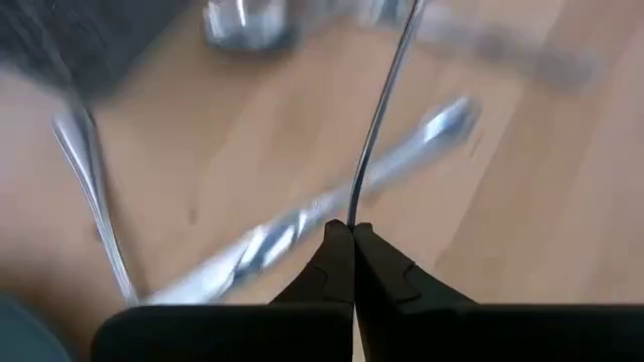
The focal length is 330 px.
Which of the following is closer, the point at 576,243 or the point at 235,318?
the point at 235,318

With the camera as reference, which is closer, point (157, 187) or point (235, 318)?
point (235, 318)

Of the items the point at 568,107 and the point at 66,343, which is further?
the point at 568,107

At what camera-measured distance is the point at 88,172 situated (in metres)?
0.178

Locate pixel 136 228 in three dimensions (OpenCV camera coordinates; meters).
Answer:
(-0.102, 0.024, 0.175)

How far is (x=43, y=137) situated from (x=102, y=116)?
0.109ft

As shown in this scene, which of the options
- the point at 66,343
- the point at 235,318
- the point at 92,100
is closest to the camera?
the point at 235,318

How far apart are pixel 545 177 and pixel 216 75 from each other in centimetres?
19.6

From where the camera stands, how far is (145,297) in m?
0.169

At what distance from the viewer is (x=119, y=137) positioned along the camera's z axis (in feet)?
0.598

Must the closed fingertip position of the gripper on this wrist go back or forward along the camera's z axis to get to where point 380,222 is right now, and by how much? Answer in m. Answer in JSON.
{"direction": "forward", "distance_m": 0.067}

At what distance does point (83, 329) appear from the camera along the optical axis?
16.6 centimetres

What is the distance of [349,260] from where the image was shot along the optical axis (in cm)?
7.8

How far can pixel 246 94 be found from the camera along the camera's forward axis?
0.615 feet

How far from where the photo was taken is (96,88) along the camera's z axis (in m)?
0.180

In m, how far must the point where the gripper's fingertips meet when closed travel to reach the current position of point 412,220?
0.077

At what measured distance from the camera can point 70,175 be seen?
0.178m

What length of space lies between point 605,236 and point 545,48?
4.47 inches

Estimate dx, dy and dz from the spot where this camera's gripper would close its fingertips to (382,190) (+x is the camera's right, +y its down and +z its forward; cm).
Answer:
(2.2, -1.6, 7.0)

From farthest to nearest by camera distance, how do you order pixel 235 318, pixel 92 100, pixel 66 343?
pixel 92 100, pixel 66 343, pixel 235 318

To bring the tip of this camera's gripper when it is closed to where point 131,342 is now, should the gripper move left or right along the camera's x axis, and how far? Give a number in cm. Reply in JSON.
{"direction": "left", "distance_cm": 3.1}

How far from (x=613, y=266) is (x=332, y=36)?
0.202 metres

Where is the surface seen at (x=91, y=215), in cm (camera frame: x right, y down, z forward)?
(-12.6, 1.7, 17.5)

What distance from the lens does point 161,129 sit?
18.3 cm

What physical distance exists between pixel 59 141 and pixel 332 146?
0.153 m

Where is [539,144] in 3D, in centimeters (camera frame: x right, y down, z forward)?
(12.3, -2.3, 18.5)

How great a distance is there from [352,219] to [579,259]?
125 millimetres
